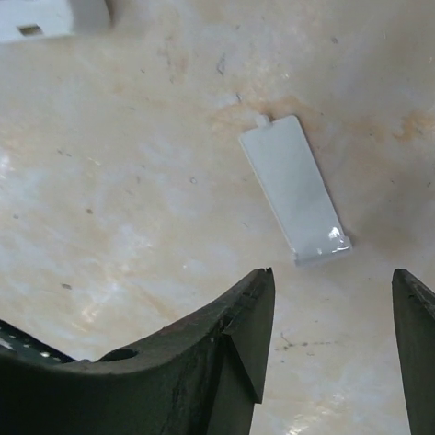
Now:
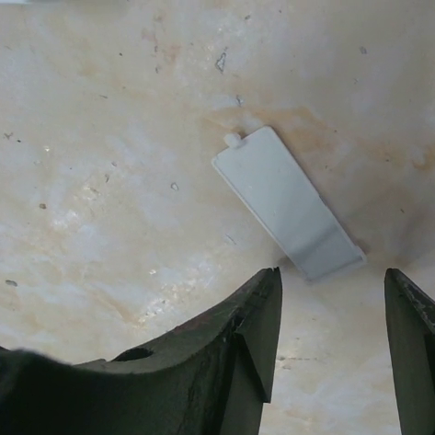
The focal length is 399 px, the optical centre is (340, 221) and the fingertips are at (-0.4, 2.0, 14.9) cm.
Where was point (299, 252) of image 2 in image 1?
[301, 234]
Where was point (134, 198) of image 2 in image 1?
[161, 195]
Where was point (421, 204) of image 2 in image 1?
[408, 173]
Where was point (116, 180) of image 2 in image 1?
[145, 180]
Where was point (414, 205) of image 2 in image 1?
[401, 174]
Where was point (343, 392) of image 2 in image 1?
[367, 377]
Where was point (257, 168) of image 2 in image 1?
[274, 147]
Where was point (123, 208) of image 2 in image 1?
[153, 205]
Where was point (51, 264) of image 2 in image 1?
[98, 265]
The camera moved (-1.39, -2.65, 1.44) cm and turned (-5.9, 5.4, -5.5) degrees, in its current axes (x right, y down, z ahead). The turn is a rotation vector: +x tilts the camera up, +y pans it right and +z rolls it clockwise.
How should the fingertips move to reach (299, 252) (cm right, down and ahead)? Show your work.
In image 1: (301, 234)
Lens distortion: small
Without the rotation = (301, 234) rotated by (5.9, -5.4, 5.5) degrees = (263, 187)
Disparity in y = 187 - 252 = -65 px
Pixels from centre = 187 - 221 = -34 px
Depth = (focal length * move down - pixels from centre * move ahead) / disparity = (399 * (-2.65) - (-34) * 1.44) / (-65) = (-1057.35 - (-48.96)) / (-65) = -1008.39 / (-65) = 15.5 cm
Right of the camera = (x - centre x) * depth / focal length = (299 - 340) * 15.5 / 399 = -1.6 cm
Down from the camera = (y - centre y) * depth / focal length = (252 - 221) * 15.5 / 399 = 1.2 cm
Offset = (right, down, depth) - fingertips = (-1.6, 1.2, 15.5) - (-0.4, 2.0, 14.9) = (-1.2, -0.8, 0.6) cm
Would the fingertips close on that exact spot? maybe
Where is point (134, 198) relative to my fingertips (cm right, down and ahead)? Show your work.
In image 1: (161, 195)
Lens distortion: small
Without the rotation = (161, 195) rotated by (5.9, -5.4, 5.5) degrees = (116, 131)
Disparity in y = 131 - 198 = -67 px
Pixels from centre = 131 - 221 = -90 px
Depth = (focal length * move down - pixels from centre * move ahead) / disparity = (399 * (-2.65) - (-90) * 1.44) / (-67) = (-1057.35 - (-129.6)) / (-67) = -927.75 / (-67) = 13.8 cm
Right of the camera = (x - centre x) * depth / focal length = (134 - 340) * 13.8 / 399 = -7.1 cm
Down from the camera = (y - centre y) * depth / focal length = (198 - 221) * 13.8 / 399 = -0.8 cm
Offset = (right, down, depth) - fingertips = (-7.1, -0.8, 13.8) - (-0.4, 2.0, 14.9) = (-6.7, -2.8, -1.1) cm
Would the fingertips close on that exact spot? no
